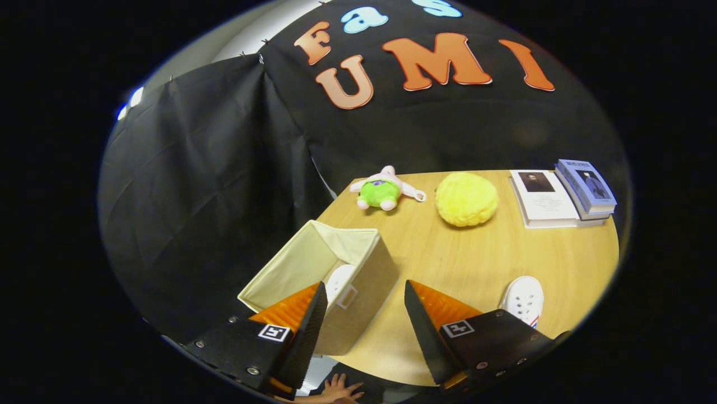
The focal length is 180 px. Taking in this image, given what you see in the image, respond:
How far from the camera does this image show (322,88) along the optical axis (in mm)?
761

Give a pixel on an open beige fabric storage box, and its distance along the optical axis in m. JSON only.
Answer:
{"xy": [330, 264], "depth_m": 0.455}

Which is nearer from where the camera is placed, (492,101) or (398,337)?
(398,337)

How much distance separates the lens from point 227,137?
71.3 centimetres

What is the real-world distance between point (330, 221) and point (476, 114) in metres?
0.77

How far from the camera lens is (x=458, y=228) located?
0.44 meters

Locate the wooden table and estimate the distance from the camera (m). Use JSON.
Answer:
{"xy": [476, 258], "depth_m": 0.343}

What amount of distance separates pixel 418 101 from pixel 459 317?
0.82 metres

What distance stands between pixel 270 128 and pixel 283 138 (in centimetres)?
11.4

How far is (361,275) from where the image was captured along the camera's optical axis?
0.25 metres

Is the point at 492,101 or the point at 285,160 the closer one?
the point at 492,101

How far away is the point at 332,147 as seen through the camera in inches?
40.33

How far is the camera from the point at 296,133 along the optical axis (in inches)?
39.45

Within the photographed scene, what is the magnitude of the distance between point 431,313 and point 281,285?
349mm

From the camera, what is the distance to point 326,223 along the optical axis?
2.320 feet

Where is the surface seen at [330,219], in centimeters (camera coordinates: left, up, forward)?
(13.4, -4.6, 72.2)

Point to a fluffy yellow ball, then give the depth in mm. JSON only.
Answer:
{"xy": [466, 198], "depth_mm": 375}

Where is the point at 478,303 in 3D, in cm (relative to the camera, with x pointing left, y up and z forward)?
(-21.7, -20.4, 25.3)

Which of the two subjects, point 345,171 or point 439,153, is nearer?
point 439,153

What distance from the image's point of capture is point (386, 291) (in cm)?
34.3
